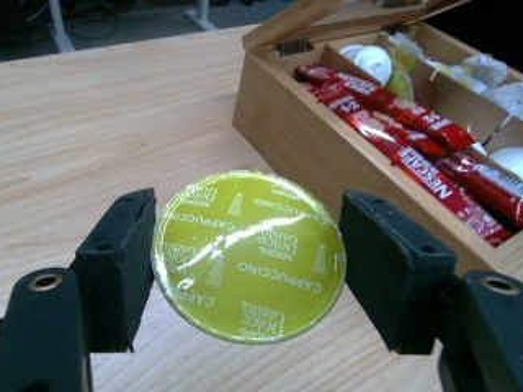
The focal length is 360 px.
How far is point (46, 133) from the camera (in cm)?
30.6
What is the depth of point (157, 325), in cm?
21.1
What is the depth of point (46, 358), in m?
0.048
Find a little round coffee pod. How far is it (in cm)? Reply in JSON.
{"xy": [249, 250], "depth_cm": 8.3}
